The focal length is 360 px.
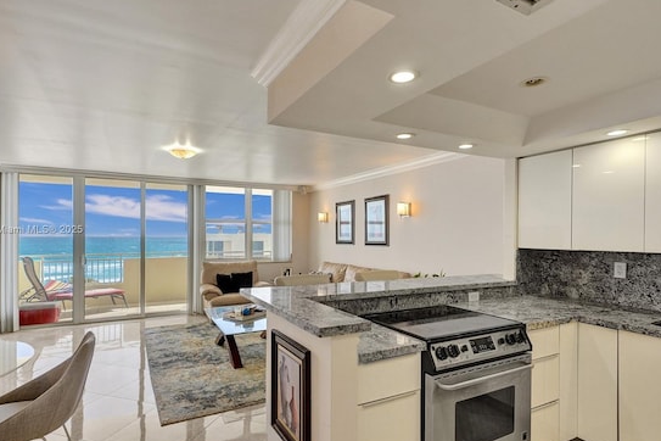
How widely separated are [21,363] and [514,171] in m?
3.70

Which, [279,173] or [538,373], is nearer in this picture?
[538,373]

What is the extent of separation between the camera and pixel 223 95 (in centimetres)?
256

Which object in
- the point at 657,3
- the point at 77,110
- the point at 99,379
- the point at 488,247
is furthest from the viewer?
the point at 488,247

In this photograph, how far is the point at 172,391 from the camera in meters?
3.16

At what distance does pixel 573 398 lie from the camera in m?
2.28

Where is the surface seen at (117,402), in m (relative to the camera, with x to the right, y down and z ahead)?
(-1.81, 1.55, 2.95)

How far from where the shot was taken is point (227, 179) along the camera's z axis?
6.66 m

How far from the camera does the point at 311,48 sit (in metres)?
1.72

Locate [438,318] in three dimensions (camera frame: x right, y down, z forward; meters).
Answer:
(0.63, 0.58, 2.14)

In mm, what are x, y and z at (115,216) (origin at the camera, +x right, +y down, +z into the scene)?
(-3765, -70, 6142)

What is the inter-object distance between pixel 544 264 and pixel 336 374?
8.31ft

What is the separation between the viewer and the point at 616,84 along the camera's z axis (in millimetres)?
2145

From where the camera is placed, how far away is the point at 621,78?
2.07 meters

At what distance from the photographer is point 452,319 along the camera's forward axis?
211cm

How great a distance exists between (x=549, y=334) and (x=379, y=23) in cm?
202

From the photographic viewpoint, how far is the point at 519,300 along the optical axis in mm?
2842

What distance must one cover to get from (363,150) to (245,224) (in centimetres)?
376

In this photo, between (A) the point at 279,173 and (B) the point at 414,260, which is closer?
(B) the point at 414,260

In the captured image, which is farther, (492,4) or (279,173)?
(279,173)

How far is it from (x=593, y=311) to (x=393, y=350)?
178 cm

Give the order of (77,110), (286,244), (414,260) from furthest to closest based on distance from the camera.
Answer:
(286,244), (414,260), (77,110)

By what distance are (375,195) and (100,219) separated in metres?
4.64
